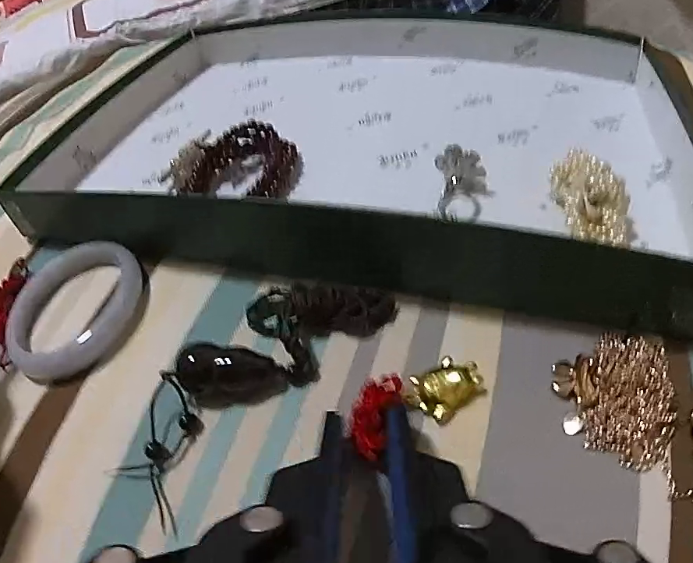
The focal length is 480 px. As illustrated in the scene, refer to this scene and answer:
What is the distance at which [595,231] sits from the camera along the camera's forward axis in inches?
6.06

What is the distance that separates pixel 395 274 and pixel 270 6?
63.9 cm

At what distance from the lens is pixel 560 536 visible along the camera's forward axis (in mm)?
100

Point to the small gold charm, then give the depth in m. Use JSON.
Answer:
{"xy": [447, 391], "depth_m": 0.130}

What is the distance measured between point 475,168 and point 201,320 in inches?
4.77

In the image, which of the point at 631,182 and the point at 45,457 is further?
the point at 631,182

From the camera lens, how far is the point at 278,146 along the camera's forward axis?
0.221 m

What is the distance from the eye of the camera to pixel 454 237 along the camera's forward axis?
0.133m

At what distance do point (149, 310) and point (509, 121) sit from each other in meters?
0.195

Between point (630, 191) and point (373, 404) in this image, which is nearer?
point (373, 404)

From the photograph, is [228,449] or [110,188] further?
[110,188]

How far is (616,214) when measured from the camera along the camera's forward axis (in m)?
0.154

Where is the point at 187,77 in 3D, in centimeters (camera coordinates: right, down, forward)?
(-12.6, -16.2, 33.8)

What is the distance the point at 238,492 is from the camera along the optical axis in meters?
0.121

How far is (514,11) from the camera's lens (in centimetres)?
75.8

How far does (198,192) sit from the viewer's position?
0.702ft

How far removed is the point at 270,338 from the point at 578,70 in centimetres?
25.6

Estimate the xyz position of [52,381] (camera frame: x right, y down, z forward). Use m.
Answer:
(-0.114, 0.037, 0.157)
